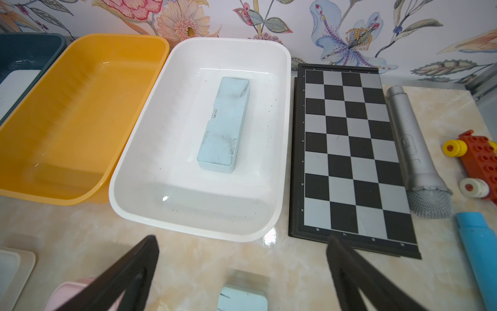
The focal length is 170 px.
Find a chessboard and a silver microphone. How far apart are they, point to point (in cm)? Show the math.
Chessboard: pixel (347, 191), depth: about 26.0 cm
Silver microphone: pixel (428, 192), depth: about 24.6 cm
Difference in the image plane: about 10.6 cm
Depth difference = 26.0 - 24.6 = 1.4 cm
Distance = sqrt(difference in the image plane^2 + depth difference^2) = sqrt(10.6^2 + 1.4^2) = 10.7 cm
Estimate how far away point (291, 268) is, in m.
0.26
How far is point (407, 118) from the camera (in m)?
0.31
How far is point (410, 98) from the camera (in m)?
0.36
